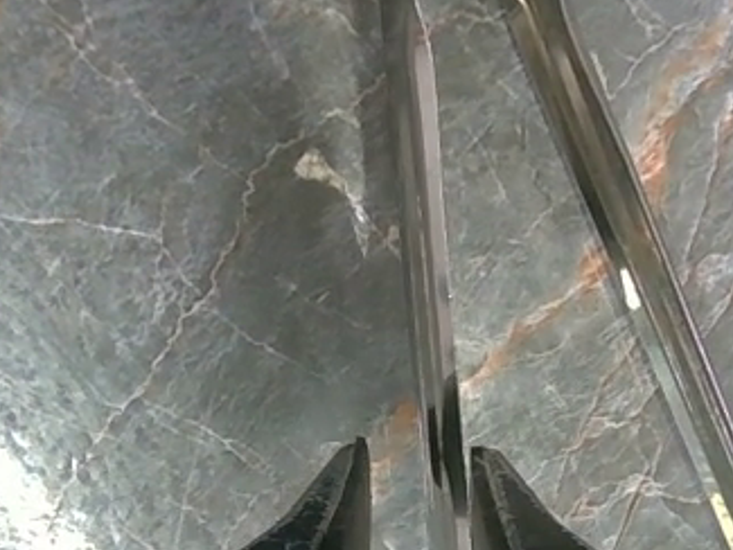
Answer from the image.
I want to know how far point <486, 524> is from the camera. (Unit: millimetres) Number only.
131

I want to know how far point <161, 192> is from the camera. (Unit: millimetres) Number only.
141

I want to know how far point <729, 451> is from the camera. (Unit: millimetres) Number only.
181

